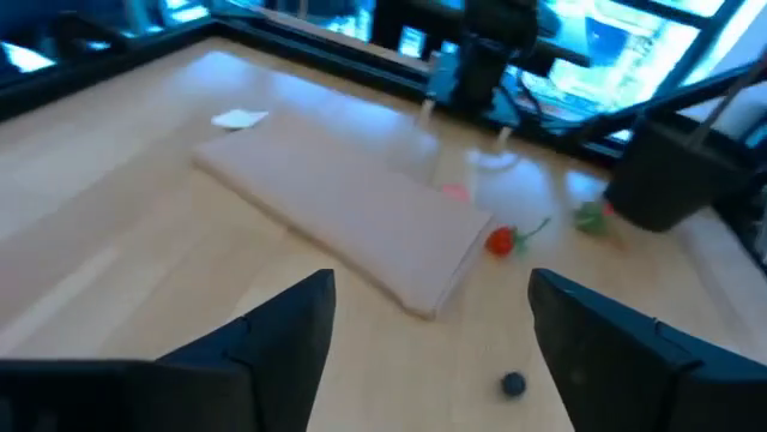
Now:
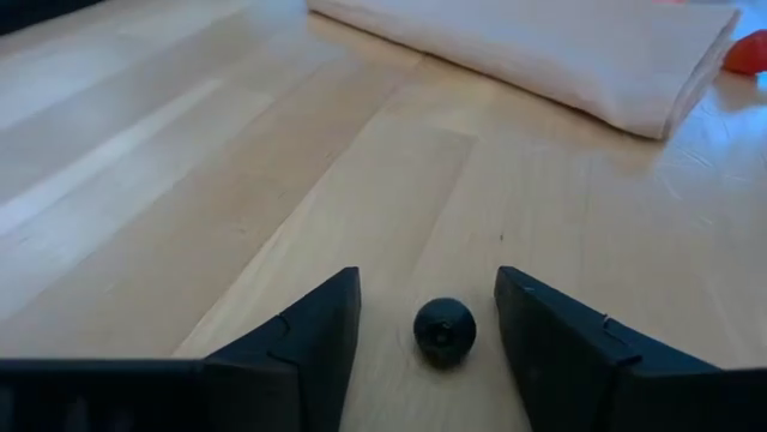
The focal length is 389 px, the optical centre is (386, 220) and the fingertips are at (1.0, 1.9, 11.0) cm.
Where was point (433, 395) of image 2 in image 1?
out of view
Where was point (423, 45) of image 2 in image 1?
[291, 221]
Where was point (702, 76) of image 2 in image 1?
[466, 265]
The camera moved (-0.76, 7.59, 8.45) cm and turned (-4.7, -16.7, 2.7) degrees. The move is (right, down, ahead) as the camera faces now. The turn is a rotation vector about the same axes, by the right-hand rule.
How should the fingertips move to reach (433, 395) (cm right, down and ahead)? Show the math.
Same point in image 1: out of view, so can't triangulate
Estimated depth ≈ 9.1 cm
Right of the camera = (x - centre x) · depth / focal length = (433 - 386) · 9.1 / 389 = 1.1 cm
Down from the camera = (y - centre y) · depth / focal length = (395 - 220) · 9.1 / 389 = 4.1 cm
Offset = (right, down, depth) - fingertips = (1.1, 4.1, 9.1) - (1.0, 1.9, 11.0) = (0.1, 2.2, -1.9) cm
Between the fingers? maybe
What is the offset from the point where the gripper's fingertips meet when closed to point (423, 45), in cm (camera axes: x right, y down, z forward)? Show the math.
Same point in image 1: (291, 221)
Lens distortion: small
With the camera's turn undone = (291, 221) rotated by (4.7, 16.7, -2.7) degrees = (406, 191)
Shift in y = 191 - 45 = 146 px
Pixels from centre = 191 - 220 = -29 px
Depth = (focal length · move down - pixels from centre · move ahead) / shift = (389 · 7.59 - (-29) · 8.45) / 146 = (2952.51 - (-245.05)) / 146 = 3197.56 / 146 = 21.9 cm
Right of the camera = (x - centre x) · depth / focal length = (423 - 386) · 21.9 / 389 = 2.1 cm
Down from the camera = (y - centre y) · depth / focal length = (45 - 220) · 21.9 / 389 = -9.9 cm
Offset = (right, down, depth) - fingertips = (2.1, -9.9, 21.9) - (1.0, 1.9, 11.0) = (1.1, -11.8, 10.9) cm
Between the fingers? no
